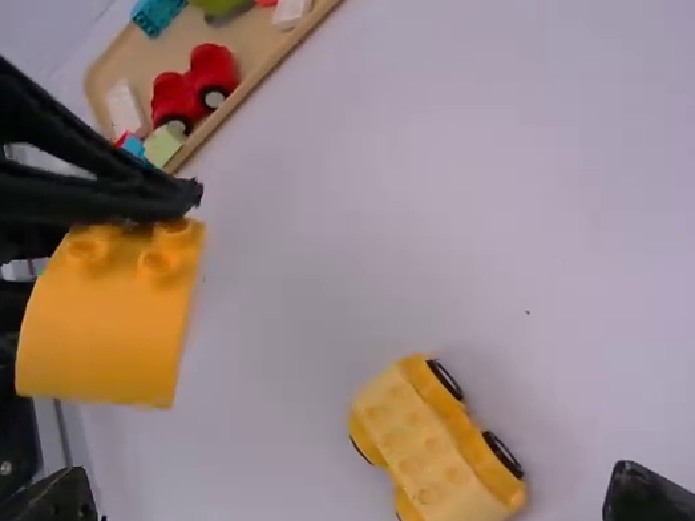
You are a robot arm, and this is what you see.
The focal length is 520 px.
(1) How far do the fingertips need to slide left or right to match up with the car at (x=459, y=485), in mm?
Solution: 49 mm to the right
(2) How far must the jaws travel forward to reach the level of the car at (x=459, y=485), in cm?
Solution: 10.5 cm
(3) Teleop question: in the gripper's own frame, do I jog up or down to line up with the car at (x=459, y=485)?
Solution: down
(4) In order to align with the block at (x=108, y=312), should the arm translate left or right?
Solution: left
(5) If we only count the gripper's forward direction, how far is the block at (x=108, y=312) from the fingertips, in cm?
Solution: 2.9 cm
